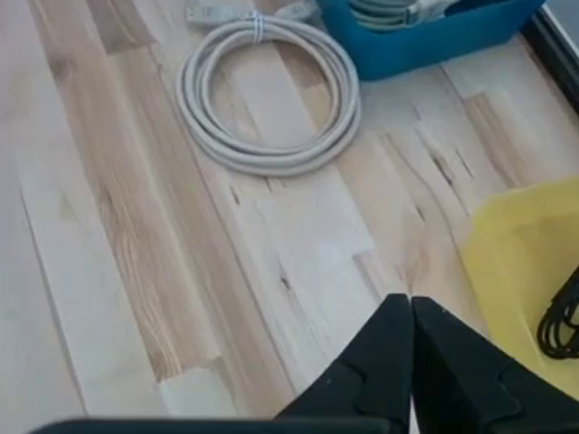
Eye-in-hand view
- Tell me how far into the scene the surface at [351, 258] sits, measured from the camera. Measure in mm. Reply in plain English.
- The surface at [351, 258] lies at roughly 380 mm from the camera.
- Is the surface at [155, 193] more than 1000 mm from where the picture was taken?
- No
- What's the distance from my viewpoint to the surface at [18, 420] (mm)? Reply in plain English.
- Measured from the camera, the surface at [18, 420] is 337 mm away.
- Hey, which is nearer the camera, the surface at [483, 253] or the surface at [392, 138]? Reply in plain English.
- From the camera's viewpoint, the closer of the surface at [483, 253] and the surface at [392, 138] is the surface at [483, 253].
